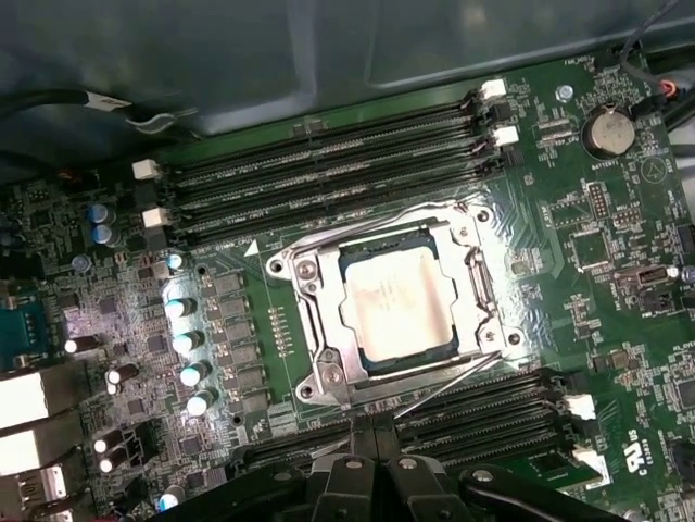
The camera sees the green motherboard near x=608, y=271 at a depth of 0.194m.
The metal-framed socket near x=307, y=326 has a depth from the camera of 0.184m.
Along the camera's viewing axis, the cpu near x=395, y=306 is 0.182m out.
From the lens, the surface at x=118, y=351 is about 0.183m away.
Of the surface at x=341, y=200 and the surface at x=327, y=491, the one sitting further away is the surface at x=341, y=200.
Looking through the camera, the surface at x=344, y=439 is about 0.181m away.
The vector from the green motherboard near x=608, y=271 to the surface at x=341, y=200 has a length of 0.125m.
